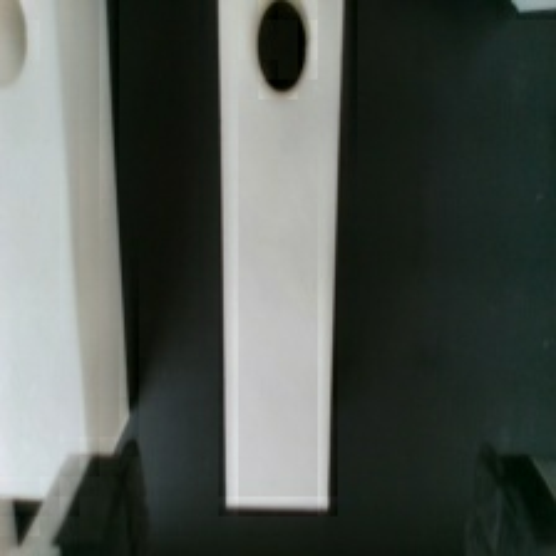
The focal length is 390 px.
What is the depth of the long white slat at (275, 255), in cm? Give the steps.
Real span ≈ 3.0 cm
Edges: (224, 255), (333, 255)
Span in pixels = 333 - 224 = 109 px
Distance = focal length · real span / span in pixels = 390 · 3.0 / 109 = 10.7 cm
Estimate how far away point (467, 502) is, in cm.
15.0
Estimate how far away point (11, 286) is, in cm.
10.8
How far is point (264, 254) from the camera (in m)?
0.107
